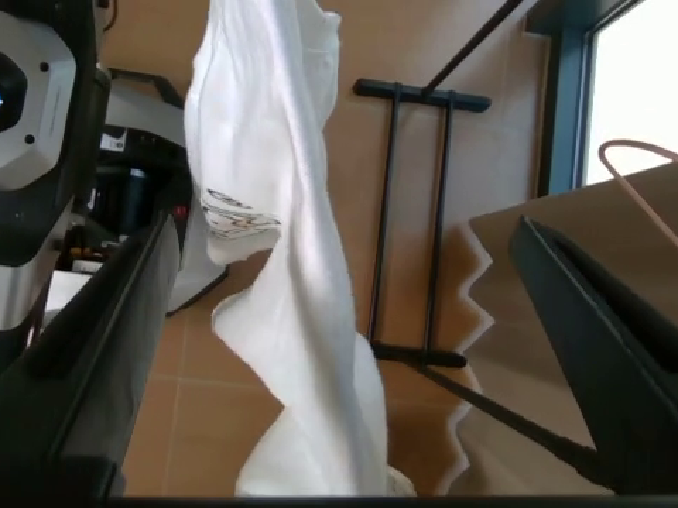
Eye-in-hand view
how far away is pixel 462,179 from the camera in this shot
1. 2.1 m
2. 0.6 m
3. 0.9 m
4. 1.4 m
4
Which sits in front relative to the camera, pixel 61,67 or pixel 509,157?
1. pixel 61,67
2. pixel 509,157
1
pixel 476,182 further from lens than pixel 165,43
1. No
2. Yes
2
Could you estimate how far pixel 127,129 is from the camera?
1. 0.9 m
2. 1.7 m
3. 5.2 m
4. 2.9 m
1
What distance is there between pixel 127,129 and pixel 165,43?
1. 0.7 m
2. 0.4 m
3. 0.2 m
4. 1.3 m
2
How far into the scene is pixel 338,120, counting from the camera?
1. 1.3 m
2. 2.4 m
1
Based on this photo, what's the distance between pixel 61,67 and pixel 509,157?
1. 2.5 m
2. 1.3 m
3. 0.3 m
4. 0.6 m
2
